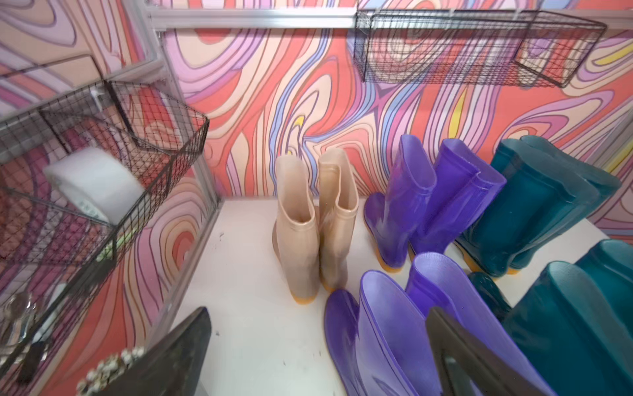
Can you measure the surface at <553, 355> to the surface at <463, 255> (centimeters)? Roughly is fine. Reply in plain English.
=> I get 36cm.
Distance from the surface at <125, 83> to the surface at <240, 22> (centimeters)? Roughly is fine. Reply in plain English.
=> Around 24cm, point to point.
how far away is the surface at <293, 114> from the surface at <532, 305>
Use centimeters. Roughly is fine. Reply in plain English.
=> It's about 57cm.
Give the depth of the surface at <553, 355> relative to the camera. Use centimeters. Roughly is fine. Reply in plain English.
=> I'd say 23cm.
